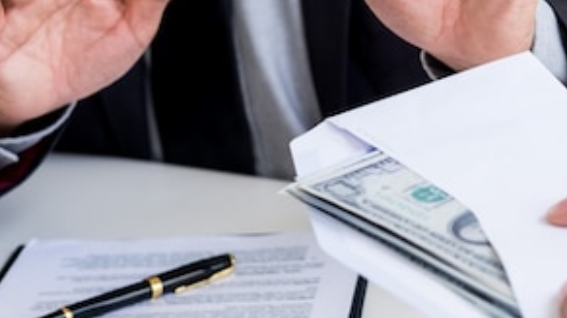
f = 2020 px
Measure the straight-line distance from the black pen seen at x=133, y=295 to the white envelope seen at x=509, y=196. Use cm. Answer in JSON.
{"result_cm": 22.6}
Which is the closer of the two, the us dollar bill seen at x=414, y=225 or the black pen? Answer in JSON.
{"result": "us dollar bill"}
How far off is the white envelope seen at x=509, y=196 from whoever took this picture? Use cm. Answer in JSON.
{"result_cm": 83.9}
